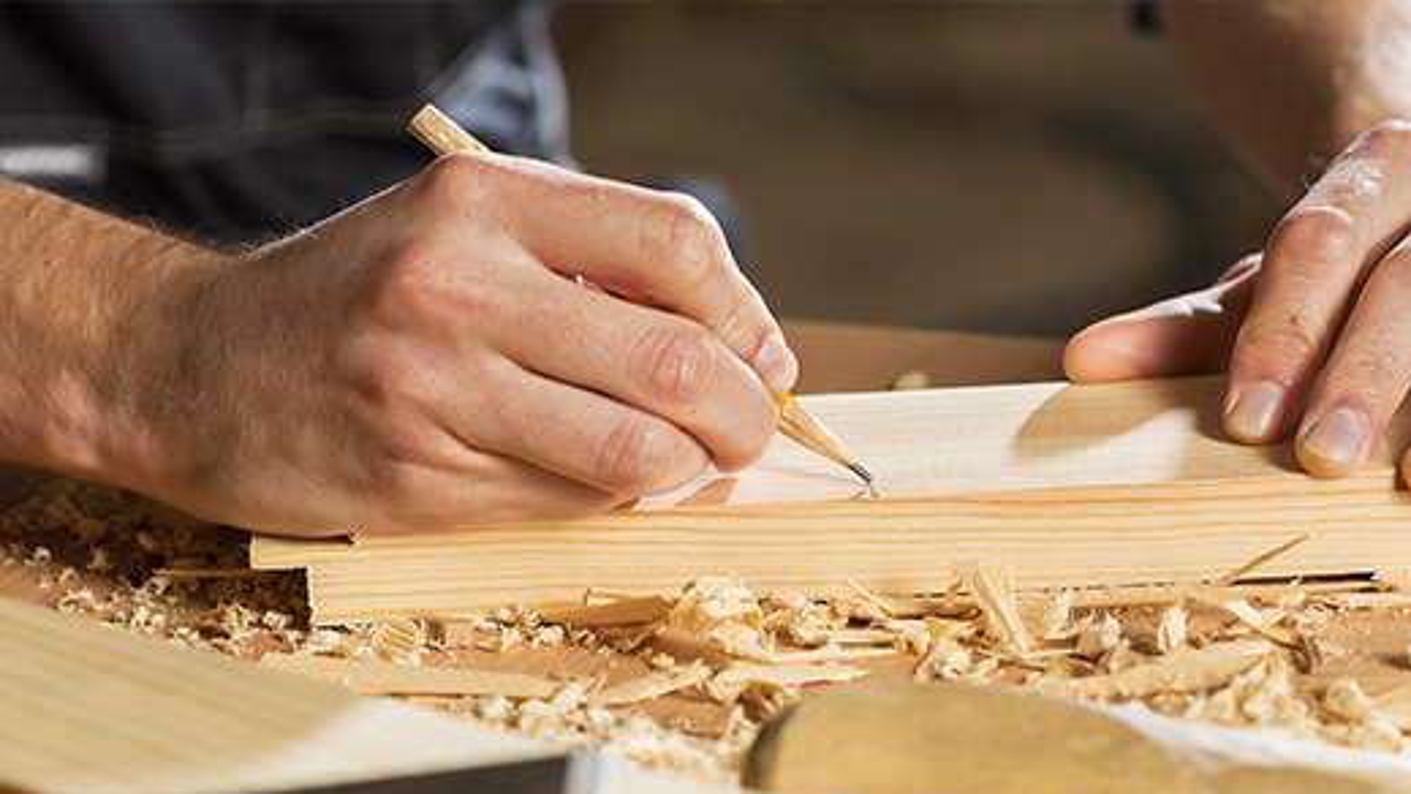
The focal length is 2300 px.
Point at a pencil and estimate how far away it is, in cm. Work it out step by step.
Pixel: (789, 403)
Opposite edges: (420, 115), (876, 490)
Apparent size = sqrt((876 - 420)^2 + (490 - 115)^2) = 590 px
Physical size ≈ 14.6 cm
Depth = focal length * physical size / apparent size = 2300 * 14.6 / 590 = 56.9 cm
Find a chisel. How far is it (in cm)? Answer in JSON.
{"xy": [1102, 773], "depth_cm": 44.8}
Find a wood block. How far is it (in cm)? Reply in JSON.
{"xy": [928, 509], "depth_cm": 55.6}
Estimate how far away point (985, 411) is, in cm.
59.7
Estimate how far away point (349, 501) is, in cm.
55.0
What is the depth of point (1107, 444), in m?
0.576
